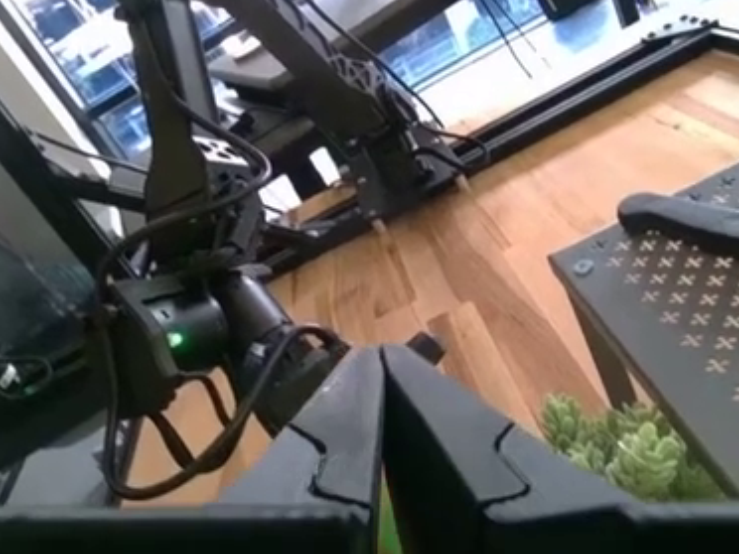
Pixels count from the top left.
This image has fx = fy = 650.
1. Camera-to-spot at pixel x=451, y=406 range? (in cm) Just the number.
8.1
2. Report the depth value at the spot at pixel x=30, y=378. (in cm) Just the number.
84.2
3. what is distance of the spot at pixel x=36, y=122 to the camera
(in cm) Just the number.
324.9
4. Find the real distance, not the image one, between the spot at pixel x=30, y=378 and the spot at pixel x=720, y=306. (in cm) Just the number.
84.1
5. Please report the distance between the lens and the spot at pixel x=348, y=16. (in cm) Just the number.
114.3
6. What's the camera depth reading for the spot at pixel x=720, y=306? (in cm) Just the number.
25.7
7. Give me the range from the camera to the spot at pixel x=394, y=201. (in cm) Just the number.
74.9
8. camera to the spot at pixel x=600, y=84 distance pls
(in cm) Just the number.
75.0
